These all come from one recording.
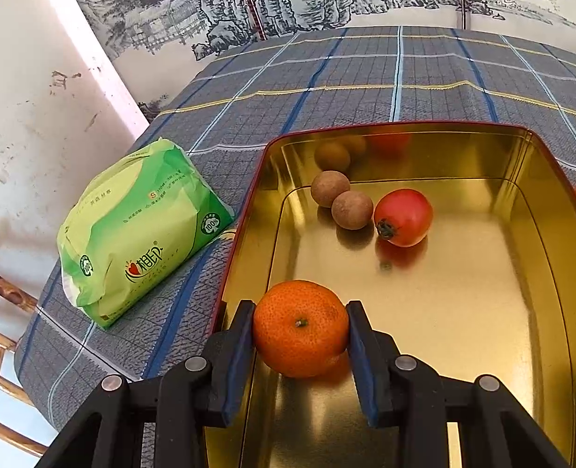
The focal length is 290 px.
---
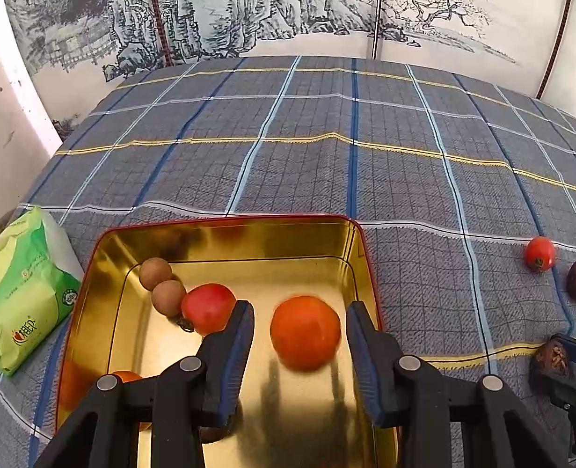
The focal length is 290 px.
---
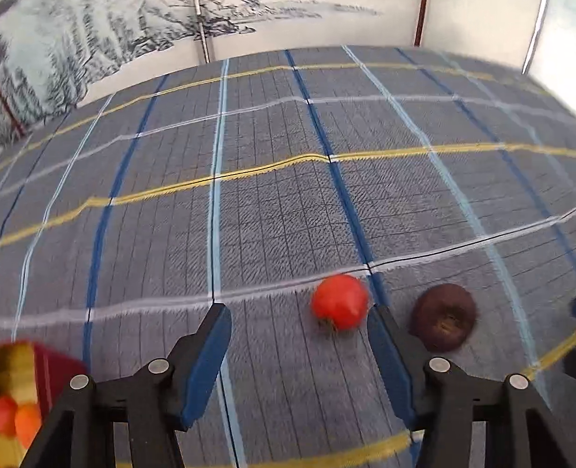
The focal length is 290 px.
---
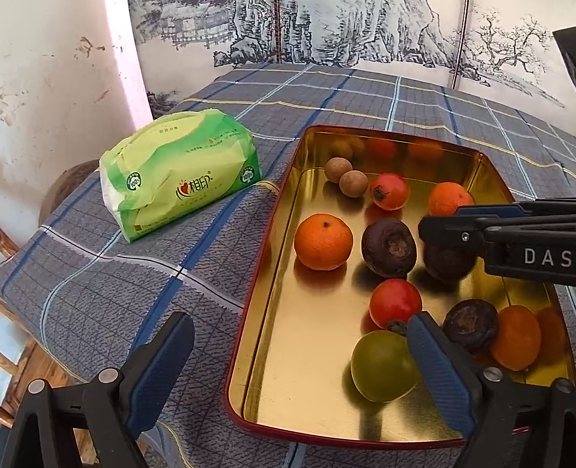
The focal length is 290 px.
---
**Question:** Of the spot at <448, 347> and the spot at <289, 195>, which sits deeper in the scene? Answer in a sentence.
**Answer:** Out of the spot at <448, 347> and the spot at <289, 195>, the one further from the camera is the spot at <289, 195>.

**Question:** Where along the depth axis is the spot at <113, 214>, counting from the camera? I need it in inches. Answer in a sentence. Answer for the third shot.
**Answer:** The distance between the lens and the spot at <113, 214> is 8.9 inches.

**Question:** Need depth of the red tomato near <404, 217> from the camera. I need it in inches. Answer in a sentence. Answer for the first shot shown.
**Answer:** The picture puts the red tomato near <404, 217> at a depth of 5.5 inches.

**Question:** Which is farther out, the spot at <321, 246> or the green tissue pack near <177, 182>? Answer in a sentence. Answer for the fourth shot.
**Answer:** Measured from the camera, the farther of the spot at <321, 246> and the green tissue pack near <177, 182> is the green tissue pack near <177, 182>.

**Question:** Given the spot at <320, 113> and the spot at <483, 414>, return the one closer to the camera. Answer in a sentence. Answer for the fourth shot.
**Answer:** Between the spot at <320, 113> and the spot at <483, 414>, the one that comes first in depth is the spot at <483, 414>.

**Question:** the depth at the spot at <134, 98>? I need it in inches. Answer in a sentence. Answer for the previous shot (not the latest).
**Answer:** From the look of it, the spot at <134, 98> is 14.3 inches from the camera.

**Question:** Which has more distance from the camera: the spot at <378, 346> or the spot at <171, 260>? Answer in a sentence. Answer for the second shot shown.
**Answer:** Between the spot at <171, 260> and the spot at <378, 346>, the more distant from the lens is the spot at <171, 260>.

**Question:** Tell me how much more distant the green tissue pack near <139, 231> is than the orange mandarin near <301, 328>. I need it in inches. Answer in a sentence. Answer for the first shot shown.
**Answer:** The range offset of the green tissue pack near <139, 231> beyond the orange mandarin near <301, 328> is 2.6 inches.

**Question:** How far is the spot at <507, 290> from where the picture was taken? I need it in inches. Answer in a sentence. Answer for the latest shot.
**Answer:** The range from the camera to the spot at <507, 290> is 6.6 inches.

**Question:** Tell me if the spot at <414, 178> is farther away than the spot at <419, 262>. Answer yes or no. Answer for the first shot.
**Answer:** Yes

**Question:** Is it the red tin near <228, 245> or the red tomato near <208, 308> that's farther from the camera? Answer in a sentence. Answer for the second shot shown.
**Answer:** Between the red tin near <228, 245> and the red tomato near <208, 308>, the one lying at greater depth is the red tin.

